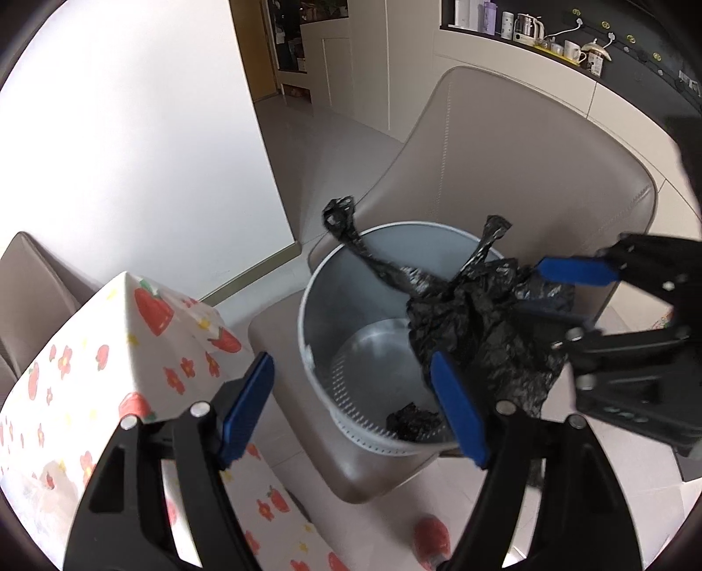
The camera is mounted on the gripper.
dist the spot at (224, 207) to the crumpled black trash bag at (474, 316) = 89.9cm
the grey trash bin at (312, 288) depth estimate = 23.8cm
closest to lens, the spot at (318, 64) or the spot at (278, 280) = the spot at (278, 280)
